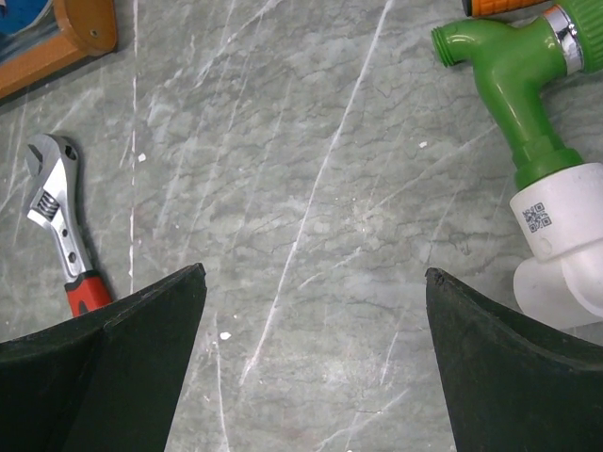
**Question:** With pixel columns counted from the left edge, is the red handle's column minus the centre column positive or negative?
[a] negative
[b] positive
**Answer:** a

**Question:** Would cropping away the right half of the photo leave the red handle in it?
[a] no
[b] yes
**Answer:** b

